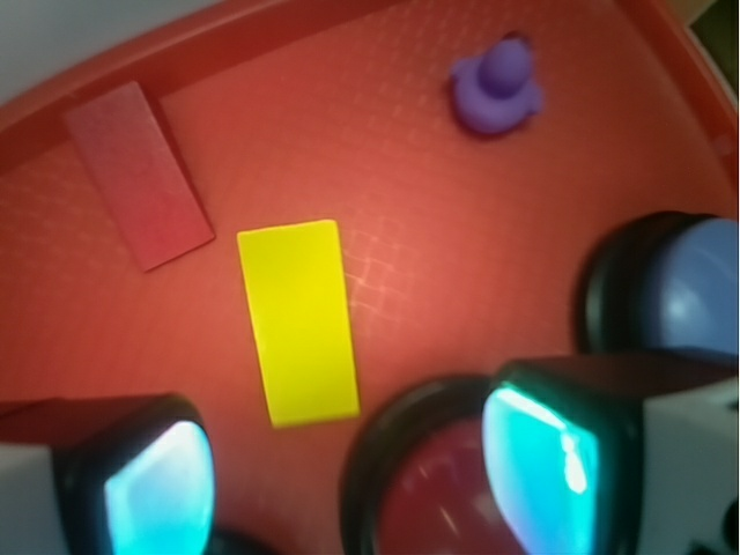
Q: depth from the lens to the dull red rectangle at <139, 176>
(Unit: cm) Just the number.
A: 13.3
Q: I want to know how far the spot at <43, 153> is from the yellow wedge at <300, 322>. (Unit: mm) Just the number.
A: 123
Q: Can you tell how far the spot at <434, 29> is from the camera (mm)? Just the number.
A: 155
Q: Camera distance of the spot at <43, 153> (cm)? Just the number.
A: 13.8
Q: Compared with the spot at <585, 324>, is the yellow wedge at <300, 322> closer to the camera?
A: Yes
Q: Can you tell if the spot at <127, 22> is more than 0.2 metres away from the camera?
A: No
